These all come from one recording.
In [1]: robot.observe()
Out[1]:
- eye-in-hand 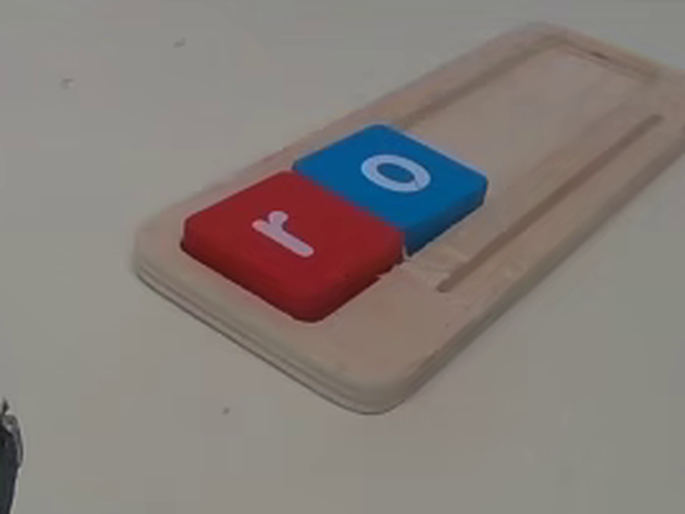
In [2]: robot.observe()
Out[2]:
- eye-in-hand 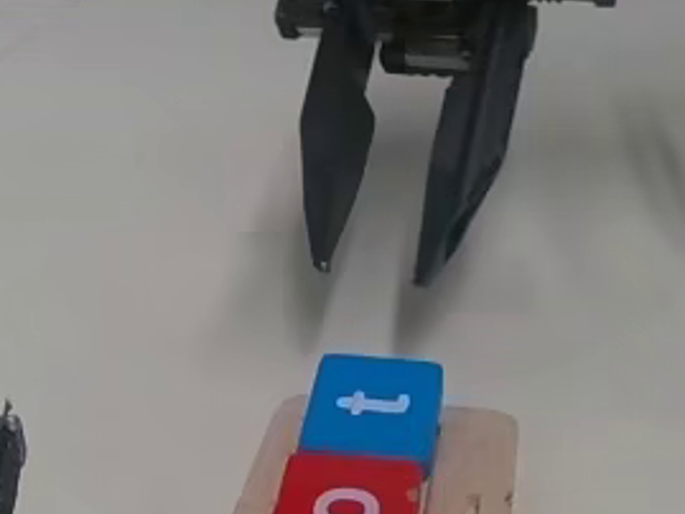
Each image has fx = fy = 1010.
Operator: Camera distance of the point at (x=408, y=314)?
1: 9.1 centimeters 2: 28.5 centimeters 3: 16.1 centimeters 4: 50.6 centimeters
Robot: 2
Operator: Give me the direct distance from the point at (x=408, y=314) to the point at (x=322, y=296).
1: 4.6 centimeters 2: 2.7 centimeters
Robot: 2
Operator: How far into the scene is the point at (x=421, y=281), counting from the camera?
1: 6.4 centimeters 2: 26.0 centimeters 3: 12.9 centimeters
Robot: 2
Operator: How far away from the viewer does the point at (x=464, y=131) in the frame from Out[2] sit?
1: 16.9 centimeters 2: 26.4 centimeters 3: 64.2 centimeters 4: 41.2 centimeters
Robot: 2
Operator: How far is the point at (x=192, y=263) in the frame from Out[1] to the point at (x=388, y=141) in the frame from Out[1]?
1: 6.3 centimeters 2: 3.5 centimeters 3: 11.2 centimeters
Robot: 1
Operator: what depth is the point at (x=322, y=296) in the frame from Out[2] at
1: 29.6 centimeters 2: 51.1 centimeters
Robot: 1
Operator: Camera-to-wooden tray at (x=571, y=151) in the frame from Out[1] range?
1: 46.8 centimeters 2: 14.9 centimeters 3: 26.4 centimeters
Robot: 3
